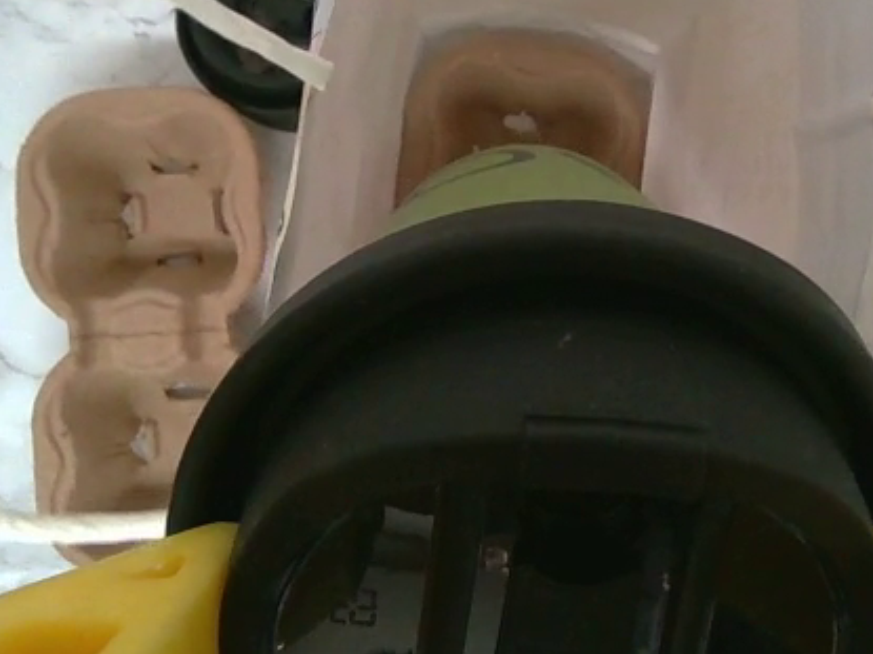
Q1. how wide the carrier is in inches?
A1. 3.5 in.

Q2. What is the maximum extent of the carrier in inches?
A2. 7.6 in.

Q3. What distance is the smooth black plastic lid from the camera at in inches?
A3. 2.6 in.

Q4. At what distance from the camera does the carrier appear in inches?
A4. 14.9 in.

